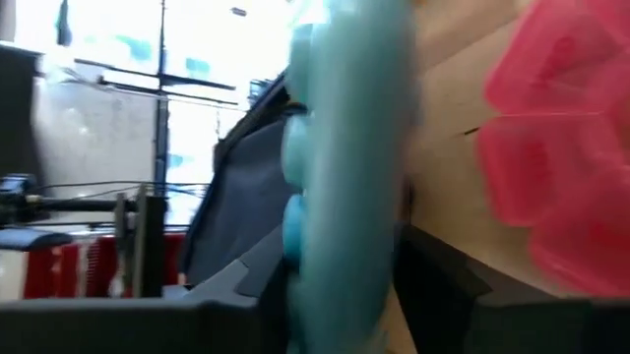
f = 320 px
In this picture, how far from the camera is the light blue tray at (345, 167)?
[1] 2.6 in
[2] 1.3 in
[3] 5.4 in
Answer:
[1]
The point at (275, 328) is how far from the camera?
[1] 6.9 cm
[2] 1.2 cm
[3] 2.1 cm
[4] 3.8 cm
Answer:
[1]
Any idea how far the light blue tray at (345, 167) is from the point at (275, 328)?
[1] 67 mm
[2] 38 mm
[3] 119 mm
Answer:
[2]
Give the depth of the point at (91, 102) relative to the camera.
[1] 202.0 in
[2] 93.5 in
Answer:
[2]
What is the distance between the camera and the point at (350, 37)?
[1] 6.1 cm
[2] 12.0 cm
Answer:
[1]
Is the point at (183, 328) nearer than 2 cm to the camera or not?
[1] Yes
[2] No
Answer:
[2]
